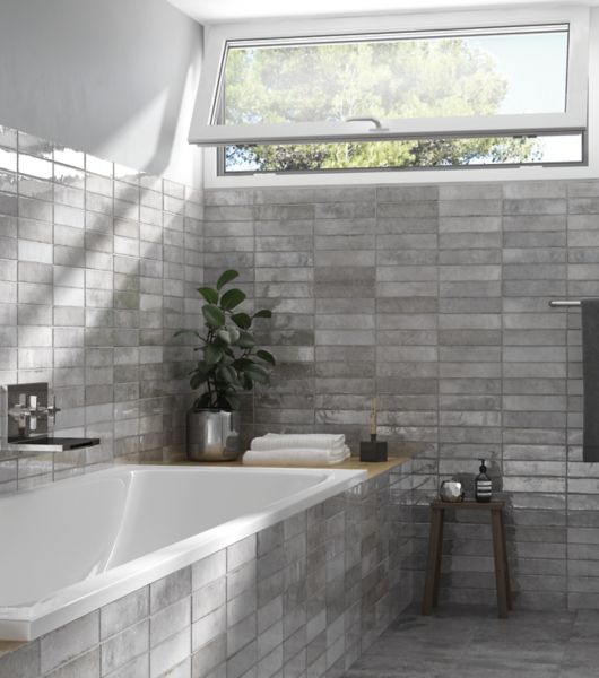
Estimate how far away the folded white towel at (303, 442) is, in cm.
459.6
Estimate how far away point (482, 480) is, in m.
4.613
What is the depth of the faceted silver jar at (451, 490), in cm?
461.3
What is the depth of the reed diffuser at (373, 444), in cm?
459.8
